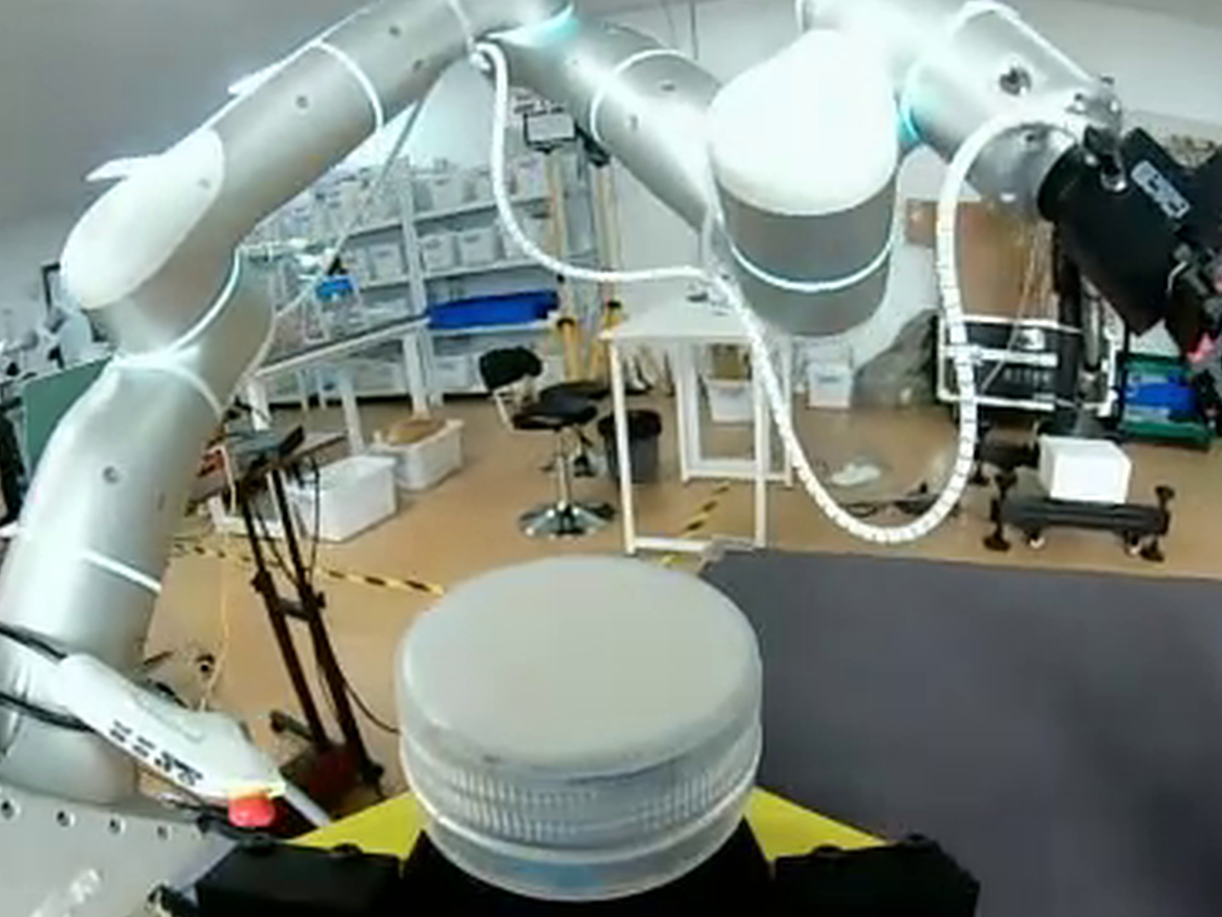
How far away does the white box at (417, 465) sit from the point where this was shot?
307.4 cm.

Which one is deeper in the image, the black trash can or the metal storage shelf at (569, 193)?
The metal storage shelf.

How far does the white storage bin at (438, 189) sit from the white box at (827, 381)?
278.5 cm.

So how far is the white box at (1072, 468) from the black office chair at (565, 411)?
177.4 cm.

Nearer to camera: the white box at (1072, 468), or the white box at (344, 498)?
The white box at (1072, 468).

